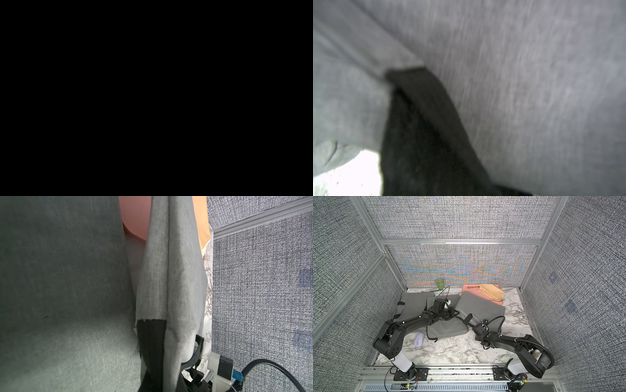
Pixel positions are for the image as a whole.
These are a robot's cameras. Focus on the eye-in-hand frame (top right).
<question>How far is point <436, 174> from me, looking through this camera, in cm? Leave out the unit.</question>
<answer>6.5</answer>
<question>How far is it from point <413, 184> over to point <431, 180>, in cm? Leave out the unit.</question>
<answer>1.0</answer>
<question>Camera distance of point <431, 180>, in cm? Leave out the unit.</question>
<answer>6.3</answer>
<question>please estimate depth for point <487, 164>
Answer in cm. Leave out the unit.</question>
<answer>9.3</answer>
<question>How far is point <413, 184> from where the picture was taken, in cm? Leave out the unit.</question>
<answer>6.2</answer>
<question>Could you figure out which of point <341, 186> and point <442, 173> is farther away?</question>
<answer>point <341, 186></answer>
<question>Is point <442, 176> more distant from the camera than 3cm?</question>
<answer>yes</answer>
